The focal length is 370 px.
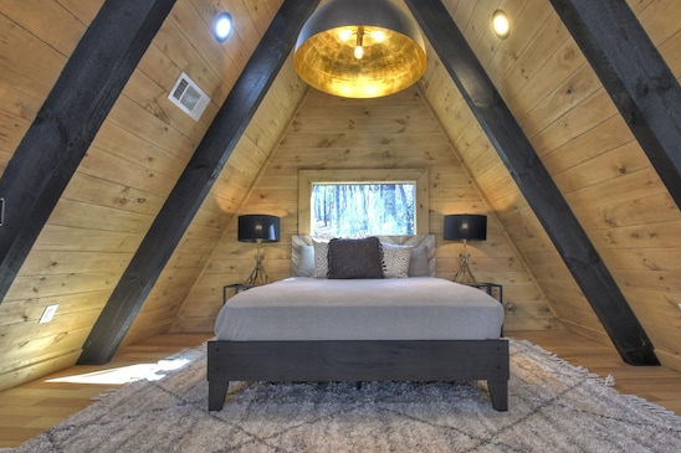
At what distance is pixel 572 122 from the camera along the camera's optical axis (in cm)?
198

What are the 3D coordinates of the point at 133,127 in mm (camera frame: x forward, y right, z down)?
(2020, -1109, -536)

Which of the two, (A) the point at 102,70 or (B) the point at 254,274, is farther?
(B) the point at 254,274

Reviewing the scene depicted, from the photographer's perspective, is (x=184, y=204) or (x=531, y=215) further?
(x=531, y=215)

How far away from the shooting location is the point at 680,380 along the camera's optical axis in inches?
85.2

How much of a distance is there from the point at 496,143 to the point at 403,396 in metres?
1.74

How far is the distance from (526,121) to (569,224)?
758 millimetres

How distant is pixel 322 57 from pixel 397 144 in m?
2.16

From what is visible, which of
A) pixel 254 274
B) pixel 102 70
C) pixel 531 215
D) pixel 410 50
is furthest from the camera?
pixel 254 274

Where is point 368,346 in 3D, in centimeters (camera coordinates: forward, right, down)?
(183, 14, 60)

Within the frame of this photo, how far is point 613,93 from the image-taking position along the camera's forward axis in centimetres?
146

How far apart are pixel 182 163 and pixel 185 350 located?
155 cm

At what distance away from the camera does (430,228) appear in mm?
3827

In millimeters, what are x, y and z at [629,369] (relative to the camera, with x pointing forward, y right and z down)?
(2406, 1975, 975)

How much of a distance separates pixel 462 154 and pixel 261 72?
7.09 ft

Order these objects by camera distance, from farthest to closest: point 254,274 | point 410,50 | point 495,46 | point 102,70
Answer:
point 254,274 → point 495,46 → point 410,50 → point 102,70

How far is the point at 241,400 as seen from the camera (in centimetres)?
198

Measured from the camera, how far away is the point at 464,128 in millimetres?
3272

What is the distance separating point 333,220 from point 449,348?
235 centimetres

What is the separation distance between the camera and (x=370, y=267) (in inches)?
123

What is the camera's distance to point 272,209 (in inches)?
155

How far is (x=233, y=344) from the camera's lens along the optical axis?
6.11ft
